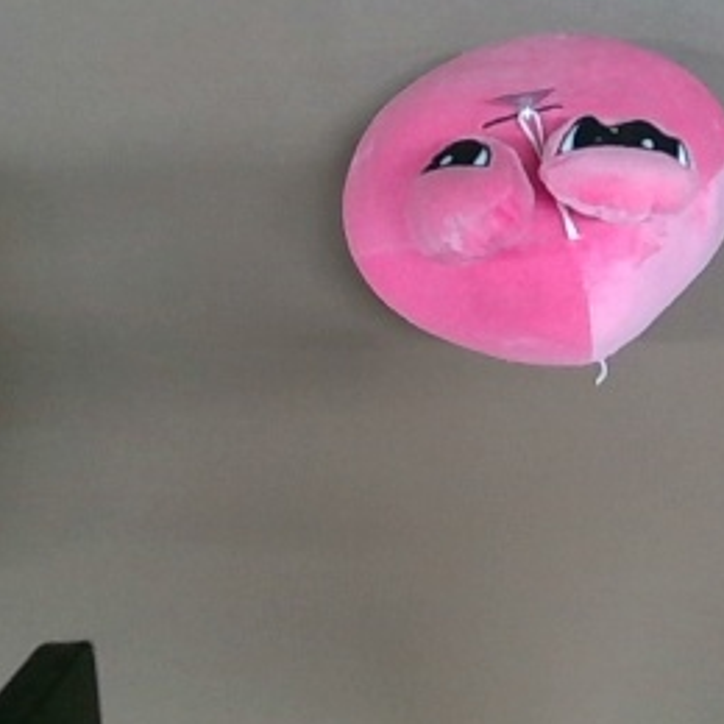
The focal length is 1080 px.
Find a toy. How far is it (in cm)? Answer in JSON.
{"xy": [544, 190], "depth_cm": 42.5}
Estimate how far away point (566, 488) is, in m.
0.624
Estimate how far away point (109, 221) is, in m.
0.594
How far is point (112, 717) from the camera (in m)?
0.668
